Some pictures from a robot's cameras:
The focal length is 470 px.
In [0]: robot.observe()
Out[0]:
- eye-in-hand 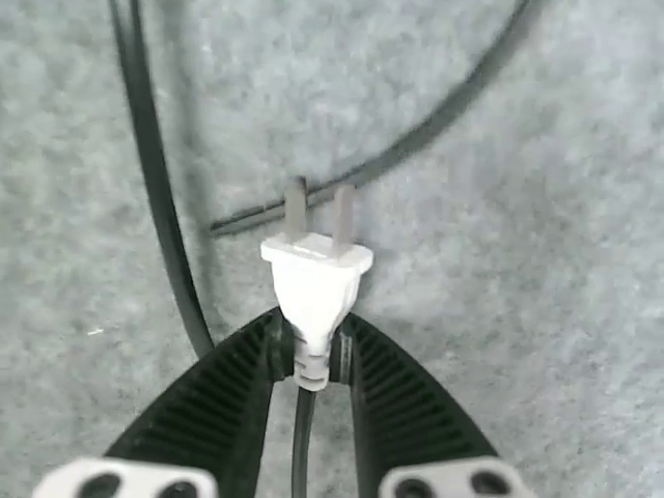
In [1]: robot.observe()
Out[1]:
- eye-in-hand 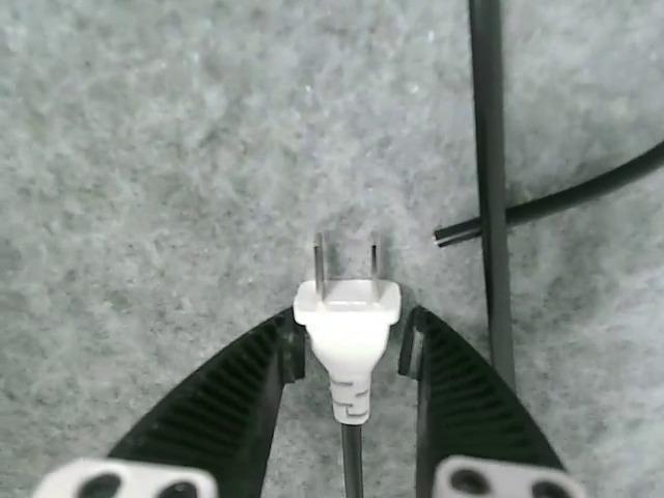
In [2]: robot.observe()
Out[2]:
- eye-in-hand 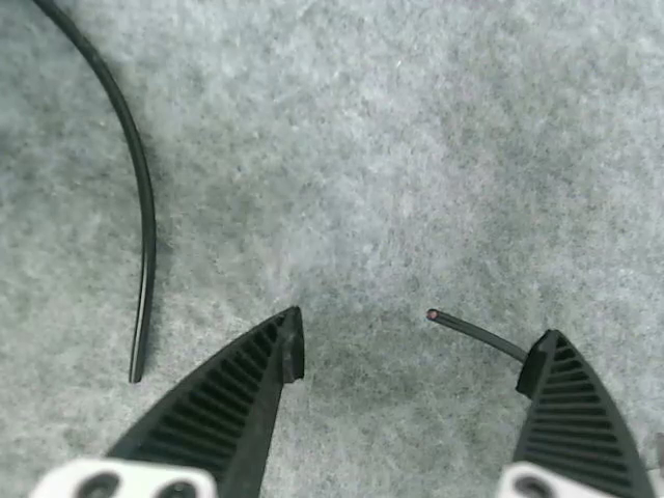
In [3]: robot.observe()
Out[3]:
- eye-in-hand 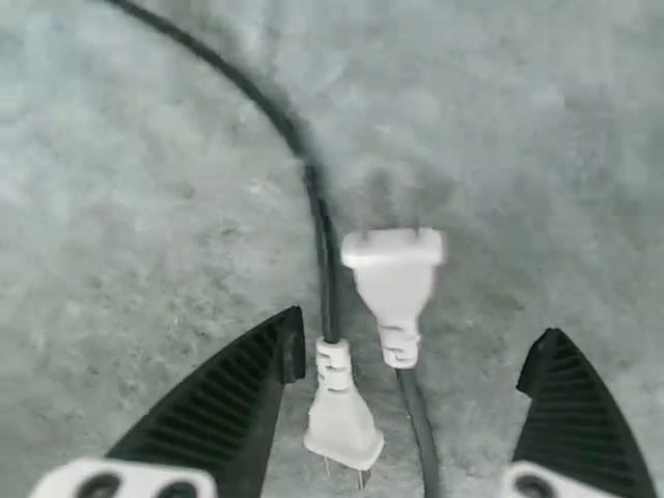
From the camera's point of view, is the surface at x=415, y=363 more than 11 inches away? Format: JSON {"result": false}
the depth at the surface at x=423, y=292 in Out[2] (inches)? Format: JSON {"result_in": 6}
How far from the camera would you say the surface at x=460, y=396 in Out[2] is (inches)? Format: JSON {"result_in": 6}
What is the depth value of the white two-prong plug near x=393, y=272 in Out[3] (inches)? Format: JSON {"result_in": 5}
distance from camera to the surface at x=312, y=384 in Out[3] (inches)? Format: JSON {"result_in": 6}
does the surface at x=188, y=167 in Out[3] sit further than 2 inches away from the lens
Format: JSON {"result": true}
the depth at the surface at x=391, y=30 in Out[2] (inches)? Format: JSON {"result_in": 6}
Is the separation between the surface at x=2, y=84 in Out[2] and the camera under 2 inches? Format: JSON {"result": false}
